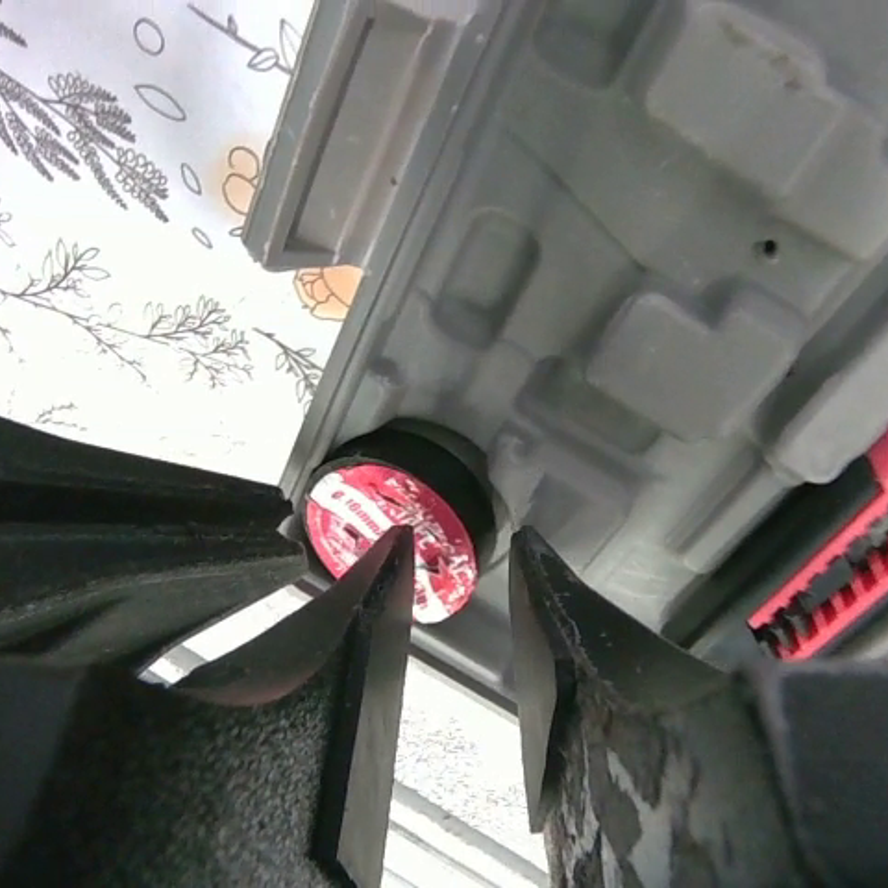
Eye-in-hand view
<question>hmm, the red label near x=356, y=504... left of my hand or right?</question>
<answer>Left</answer>
